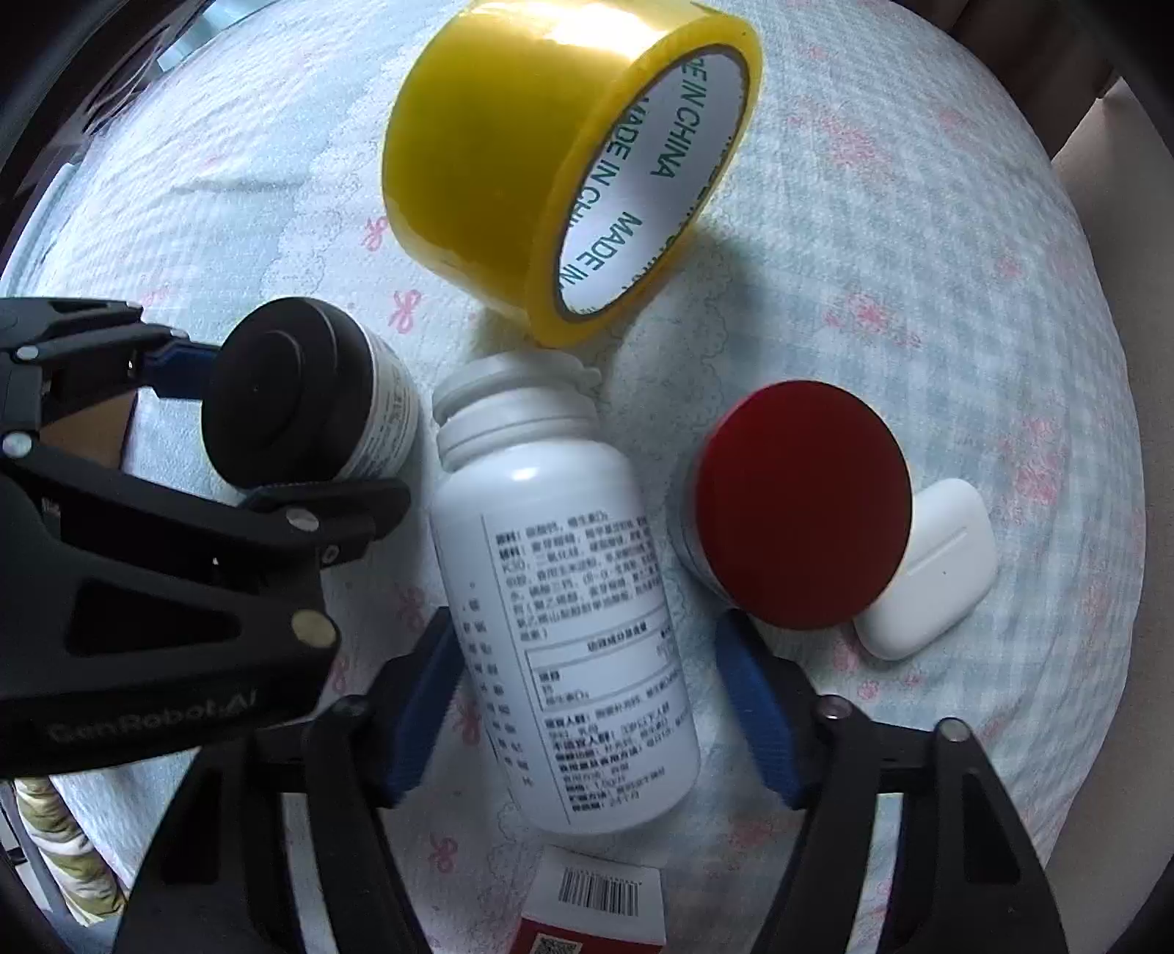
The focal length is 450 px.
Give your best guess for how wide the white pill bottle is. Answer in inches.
1.7 in.
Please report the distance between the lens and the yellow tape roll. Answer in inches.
1.9 in.
